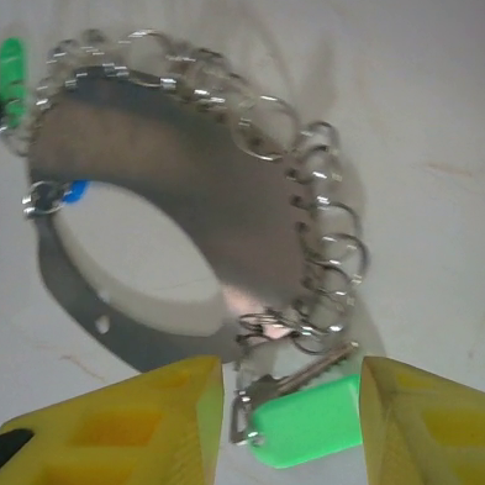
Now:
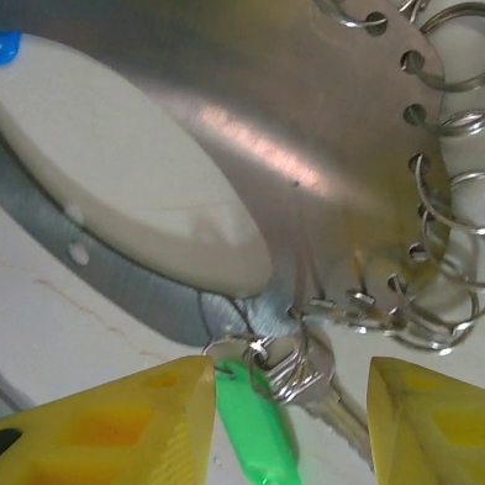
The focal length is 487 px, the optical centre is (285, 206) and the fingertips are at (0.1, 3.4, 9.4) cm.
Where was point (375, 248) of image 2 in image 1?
[282, 285]
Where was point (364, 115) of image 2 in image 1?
[272, 205]
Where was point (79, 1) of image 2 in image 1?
[126, 161]
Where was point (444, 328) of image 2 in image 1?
[323, 333]
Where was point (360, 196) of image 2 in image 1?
[273, 254]
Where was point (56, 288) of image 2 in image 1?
[77, 361]
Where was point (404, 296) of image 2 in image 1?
[299, 314]
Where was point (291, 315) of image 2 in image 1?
[238, 339]
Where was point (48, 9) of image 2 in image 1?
[107, 167]
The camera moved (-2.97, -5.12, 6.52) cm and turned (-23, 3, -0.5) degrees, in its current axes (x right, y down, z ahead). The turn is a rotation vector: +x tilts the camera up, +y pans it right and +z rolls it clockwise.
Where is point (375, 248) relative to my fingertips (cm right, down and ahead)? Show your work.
Same point in image 1: (282, 285)
Lens distortion: small
Corrected for the turn = (282, 285) rotated by (23, -3, 0.5) degrees = (256, 86)
Shift in y = 86 - 248 = -162 px
Pixels from centre = 86 - 206 = -120 px
Depth = (focal length * move down - pixels from centre * move ahead) / shift = (487 * (-5.12) - (-120) * 6.52) / (-162) = (-2493.44 - (-782.4)) / (-162) = -1711.04 / (-162) = 10.6 cm
Right of the camera = (x - centre x) * depth / focal length = (375 - 285) * 10.6 / 487 = 2.0 cm
Down from the camera = (y - centre y) * depth / focal length = (248 - 206) * 10.6 / 487 = 0.9 cm
Offset = (right, down, depth) - fingertips = (2.0, 0.9, 10.6) - (0.1, 3.4, 9.4) = (1.9, -2.5, 1.2) cm
If I closed now, would that point be between the fingertips? no
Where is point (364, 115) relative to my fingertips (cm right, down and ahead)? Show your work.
Same point in image 1: (272, 205)
Lens distortion: small
Corrected for the turn = (272, 205) rotated by (23, -3, 0.5) degrees = (245, -3)
Shift in x = 245 - 364 = -119 px
Pixels from centre = 245 - 285 = -40 px
Depth = (focal length * move right - pixels from centre * move ahead) / shift = (487 * (-2.97) - (-40) * 6.52) / (-119) = (-1446.39 - (-260.8)) / (-119) = -1185.59 / (-119) = 10.0 cm
Right of the camera = (x - centre x) * depth / focal length = (364 - 285) * 10.0 / 487 = 1.6 cm
Down from the camera = (y - centre y) * depth / focal length = (115 - 206) * 10.0 / 487 = -1.9 cm
Offset = (right, down, depth) - fingertips = (1.6, -1.9, 10.0) - (0.1, 3.4, 9.4) = (1.5, -5.3, 0.6) cm
If I closed now, would that point be between the fingertips? no
